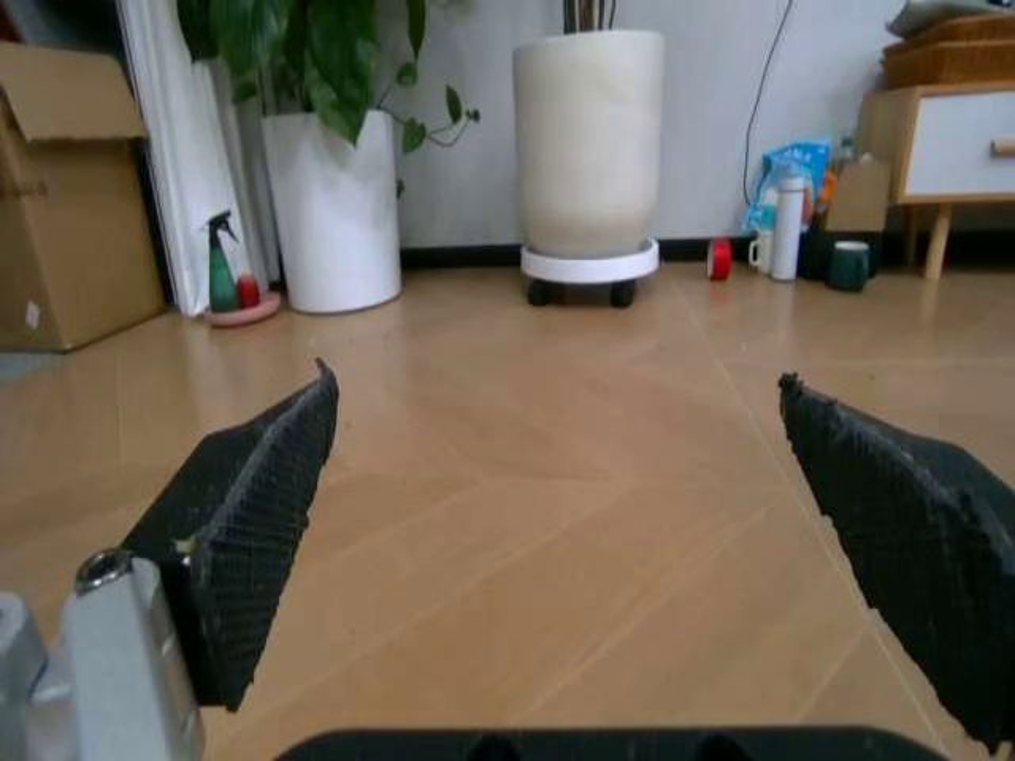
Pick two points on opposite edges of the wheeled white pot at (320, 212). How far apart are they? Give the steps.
Actual size ≈ 33.7 cm
Endpoints: (277, 215), (395, 207)
Apparent size = √((395 − 277)² + (215 − 207)²) = 118 px
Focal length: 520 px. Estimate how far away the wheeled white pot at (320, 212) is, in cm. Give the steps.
Depth = focal length × actual size ÷ apparent size = 520 × 33.7 ÷ 118 = 148.5 cm
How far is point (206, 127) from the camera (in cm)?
148.0
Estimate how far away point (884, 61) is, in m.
1.525
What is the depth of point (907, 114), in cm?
135.2
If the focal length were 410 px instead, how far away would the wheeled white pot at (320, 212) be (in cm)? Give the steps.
Depth = focal length × actual size ÷ apparent size = 410 × 33.7 ÷ 118 = 117.1 cm
